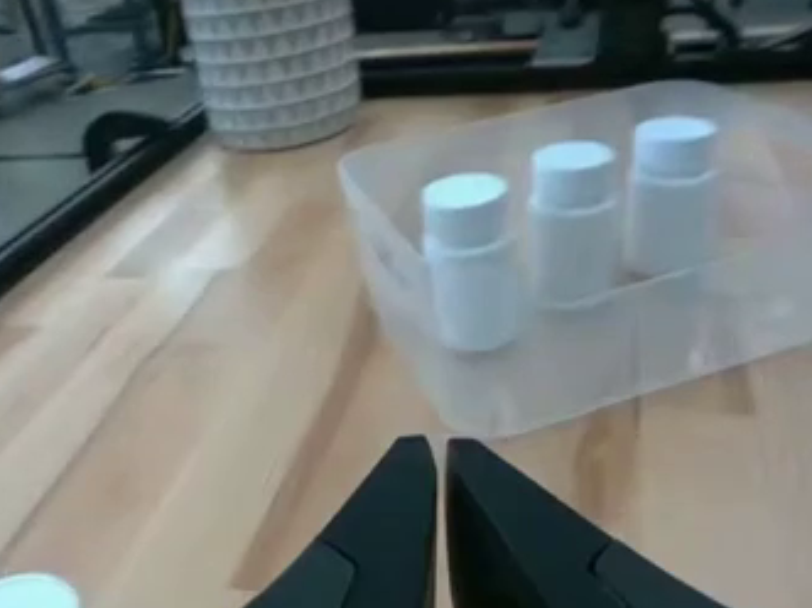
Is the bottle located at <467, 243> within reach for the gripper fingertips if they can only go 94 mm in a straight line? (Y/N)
N
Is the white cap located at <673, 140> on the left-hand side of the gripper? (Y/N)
N
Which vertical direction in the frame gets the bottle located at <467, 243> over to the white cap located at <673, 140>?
up
